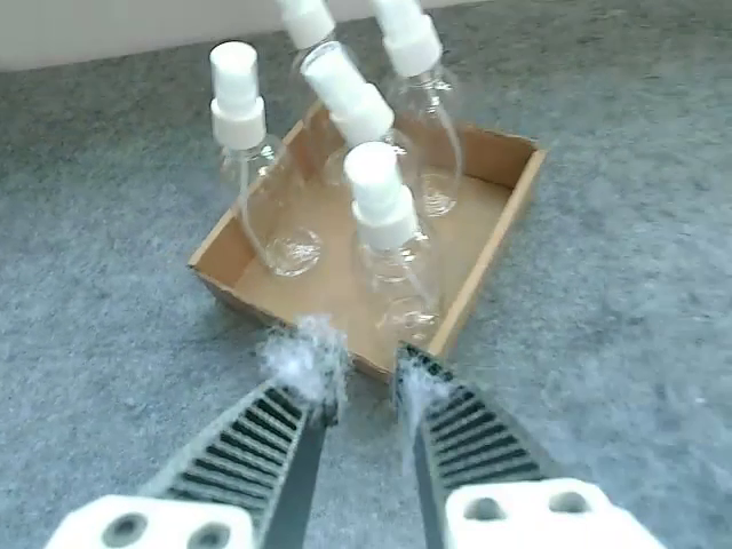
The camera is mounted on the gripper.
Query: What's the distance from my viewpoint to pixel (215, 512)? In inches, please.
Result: 2.9 in
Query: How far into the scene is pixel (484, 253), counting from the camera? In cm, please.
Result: 26.0 cm
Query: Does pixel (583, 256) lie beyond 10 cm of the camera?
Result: Yes
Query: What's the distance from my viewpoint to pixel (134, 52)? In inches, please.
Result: 18.8 in
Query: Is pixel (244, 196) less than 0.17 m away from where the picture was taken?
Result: No
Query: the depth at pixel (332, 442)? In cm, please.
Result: 27.5 cm
